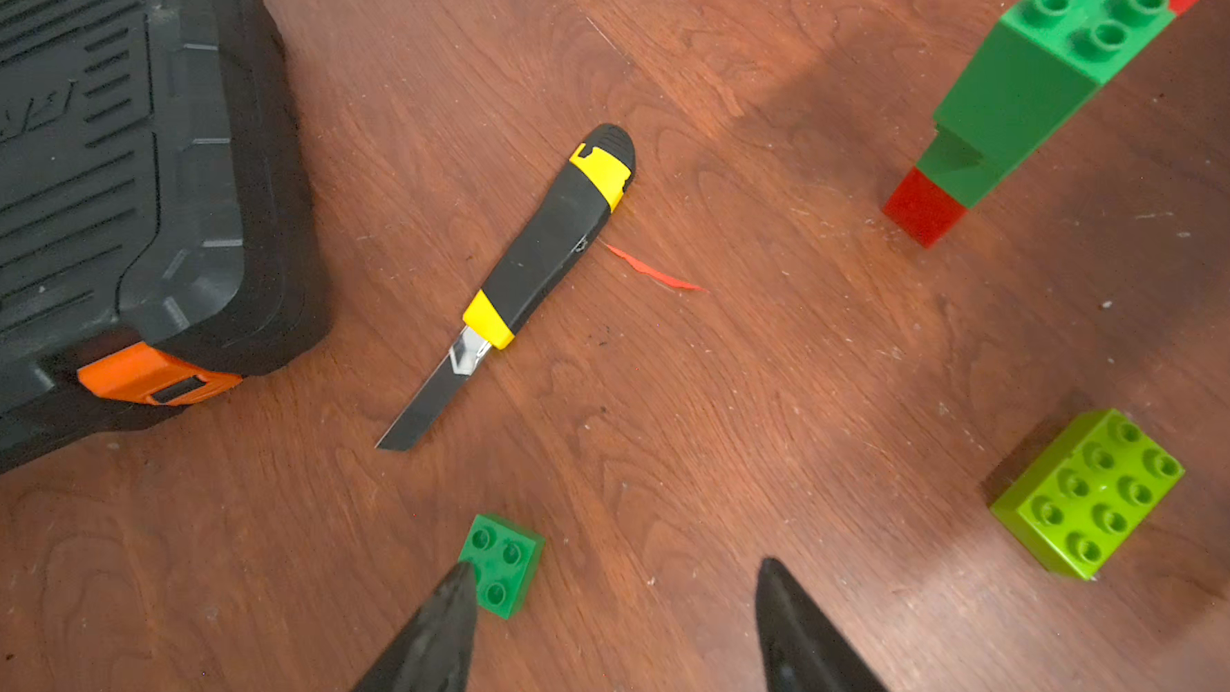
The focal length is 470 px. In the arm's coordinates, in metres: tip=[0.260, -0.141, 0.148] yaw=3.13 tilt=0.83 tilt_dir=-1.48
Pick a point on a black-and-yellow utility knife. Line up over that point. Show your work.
Black-and-yellow utility knife: at (558, 233)
Spot straight below the gripper: (653, 530)
Offset right in the image ≈ -0.049 m
Offset up in the image ≈ 0.144 m
Image right, in the arm's axes = (cos(yaw), sin(yaw)) = (cos(3.13), sin(3.13)) = (-1.000, 0.012)
Image up, in the arm's axes = (-sin(yaw), cos(yaw)) = (-0.012, -1.000)
Move = offset right · image right + offset up · image up = -0.049 · (-1.000, 0.012) + 0.144 · (-0.012, -1.000) = (0.047, -0.145) m
Target = tip + move = (0.260, -0.141) + (0.047, -0.145) = (0.307, -0.286) m
Distance to move = √(0.047² + (-0.145)²) = 0.152 m
Lined up before the move (within 0.02 m)? 0.152 ≥ 0.02, so no
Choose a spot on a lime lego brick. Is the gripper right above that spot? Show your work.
Lime lego brick: at (1097, 480)
Spot straight below the gripper: (653, 530)
Offset right in the image ≈ 0.186 m
Offset up in the image ≈ 0.020 m
Image right, in the arm's axes = (cos(yaw), sin(yaw)) = (cos(3.13), sin(3.13)) = (-1.000, 0.012)
Image up, in the arm's axes = (-sin(yaw), cos(yaw)) = (-0.012, -1.000)
Move = offset right · image right + offset up · image up = 0.186 · (-1.000, 0.012) + 0.020 · (-0.012, -1.000) = (-0.186, -0.018) m
Target = tip + move = (0.260, -0.141) + (-0.186, -0.018) = (0.074, -0.159) m
Distance to move = √((-0.186)² + (-0.018)²) = 0.187 m
Lined up (within 0.02 m)? 0.187 ≥ 0.02, so no
